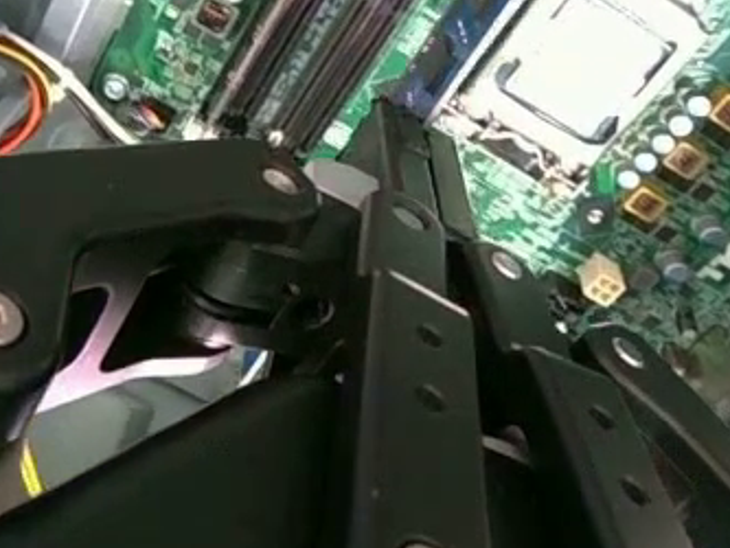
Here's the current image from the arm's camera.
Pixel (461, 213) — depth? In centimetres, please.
In camera coordinates, pixel (461, 213) has a depth of 14.4cm.

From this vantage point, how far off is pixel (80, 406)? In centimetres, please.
Along the camera's viewing axis, pixel (80, 406) is 31.4cm out.

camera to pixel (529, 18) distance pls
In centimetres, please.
The distance between the camera and pixel (529, 18) comes out to 23.8cm.

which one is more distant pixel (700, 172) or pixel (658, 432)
Between pixel (700, 172) and pixel (658, 432), the more distant from the lens is pixel (700, 172).

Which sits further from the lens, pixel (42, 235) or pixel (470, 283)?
Between pixel (470, 283) and pixel (42, 235), the object deeper in the scene is pixel (470, 283).

